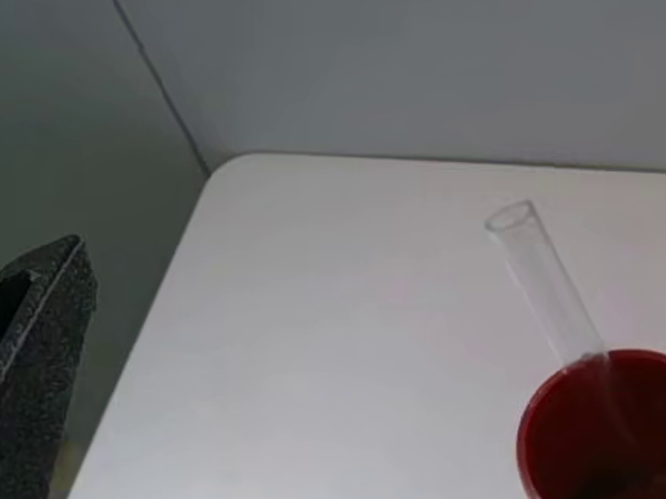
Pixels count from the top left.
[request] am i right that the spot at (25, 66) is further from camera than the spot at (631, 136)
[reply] Yep.
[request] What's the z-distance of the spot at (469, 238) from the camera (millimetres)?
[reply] Roughly 549 millimetres.
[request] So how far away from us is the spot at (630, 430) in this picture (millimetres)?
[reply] Roughly 412 millimetres.
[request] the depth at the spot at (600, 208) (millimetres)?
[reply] Roughly 539 millimetres.
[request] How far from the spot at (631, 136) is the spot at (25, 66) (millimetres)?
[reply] Roughly 366 millimetres.
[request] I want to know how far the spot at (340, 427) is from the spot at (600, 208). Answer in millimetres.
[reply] Roughly 188 millimetres.
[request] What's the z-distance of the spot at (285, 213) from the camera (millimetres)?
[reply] Roughly 595 millimetres.
